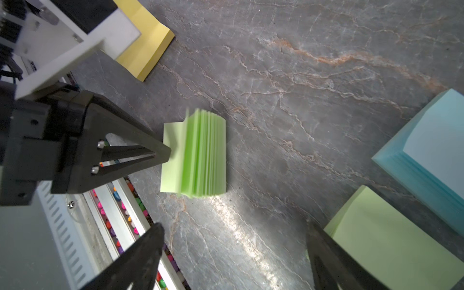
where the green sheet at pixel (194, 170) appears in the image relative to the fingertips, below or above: above
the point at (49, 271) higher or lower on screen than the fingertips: lower
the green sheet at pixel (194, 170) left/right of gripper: left
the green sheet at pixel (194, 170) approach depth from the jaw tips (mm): 61
